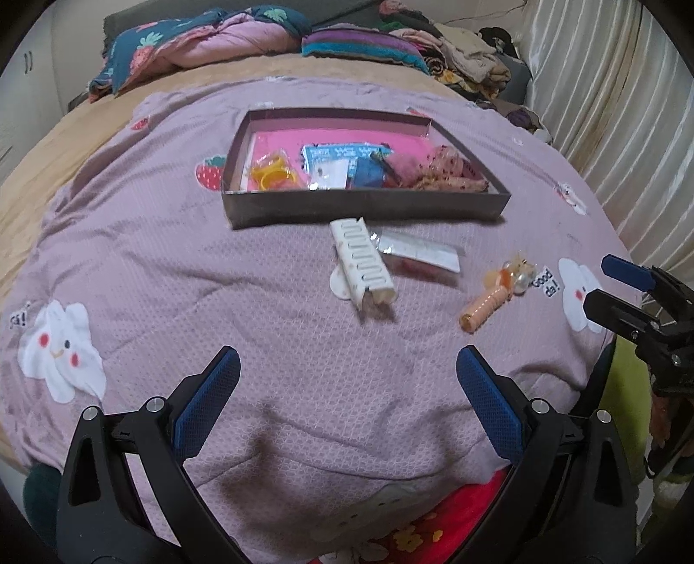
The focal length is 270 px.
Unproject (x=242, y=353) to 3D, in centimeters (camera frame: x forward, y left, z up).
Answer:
(16.2, 6.8, -5.0)

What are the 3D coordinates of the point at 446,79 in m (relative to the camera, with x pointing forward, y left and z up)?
(1.294, -0.650, 1.277)

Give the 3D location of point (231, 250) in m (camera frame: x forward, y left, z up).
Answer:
(0.203, 0.093, 0.021)

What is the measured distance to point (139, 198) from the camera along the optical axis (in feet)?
0.747

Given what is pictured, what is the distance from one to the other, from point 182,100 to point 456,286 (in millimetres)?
601

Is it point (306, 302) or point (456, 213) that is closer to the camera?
point (306, 302)

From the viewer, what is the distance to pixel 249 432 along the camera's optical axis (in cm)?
13.4

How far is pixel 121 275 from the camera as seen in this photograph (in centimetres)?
17.2

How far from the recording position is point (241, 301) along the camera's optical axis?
182 mm

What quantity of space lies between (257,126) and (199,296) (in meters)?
0.287

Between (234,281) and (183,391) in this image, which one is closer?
(183,391)

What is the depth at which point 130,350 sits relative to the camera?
0.472ft

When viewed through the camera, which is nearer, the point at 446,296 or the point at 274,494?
the point at 274,494

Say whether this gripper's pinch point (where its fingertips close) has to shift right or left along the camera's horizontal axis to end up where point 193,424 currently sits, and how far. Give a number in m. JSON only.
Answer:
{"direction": "left", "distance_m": 0.047}

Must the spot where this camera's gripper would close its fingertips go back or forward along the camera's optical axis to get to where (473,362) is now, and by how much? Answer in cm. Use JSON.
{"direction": "back", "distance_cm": 3.7}

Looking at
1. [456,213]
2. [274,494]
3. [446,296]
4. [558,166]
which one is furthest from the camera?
[558,166]

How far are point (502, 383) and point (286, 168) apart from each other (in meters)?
0.250

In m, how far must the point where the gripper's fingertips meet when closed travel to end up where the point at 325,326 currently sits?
0.052

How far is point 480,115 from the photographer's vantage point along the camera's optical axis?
58.0 cm

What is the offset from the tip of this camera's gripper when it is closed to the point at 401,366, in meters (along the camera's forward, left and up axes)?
(0.040, -0.037, -0.026)

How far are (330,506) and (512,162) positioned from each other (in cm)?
56.9

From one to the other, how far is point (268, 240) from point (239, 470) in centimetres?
17.2

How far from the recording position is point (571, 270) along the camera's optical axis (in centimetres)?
25.8

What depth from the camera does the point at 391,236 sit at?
228 mm

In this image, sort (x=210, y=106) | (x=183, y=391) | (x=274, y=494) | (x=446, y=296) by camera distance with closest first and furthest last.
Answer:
1. (x=183, y=391)
2. (x=274, y=494)
3. (x=446, y=296)
4. (x=210, y=106)

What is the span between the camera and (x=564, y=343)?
20.4 centimetres

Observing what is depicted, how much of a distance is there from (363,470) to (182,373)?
0.133m
